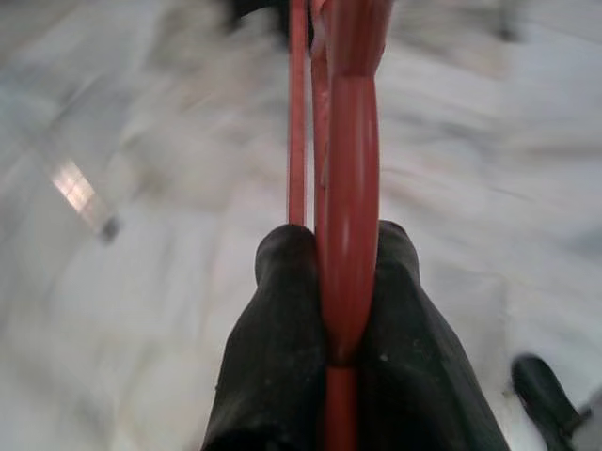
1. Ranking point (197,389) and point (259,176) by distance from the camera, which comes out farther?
point (259,176)
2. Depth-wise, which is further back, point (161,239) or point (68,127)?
point (68,127)
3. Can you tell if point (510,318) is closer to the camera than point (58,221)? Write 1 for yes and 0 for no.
1
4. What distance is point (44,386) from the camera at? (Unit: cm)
roughly 71.9 cm
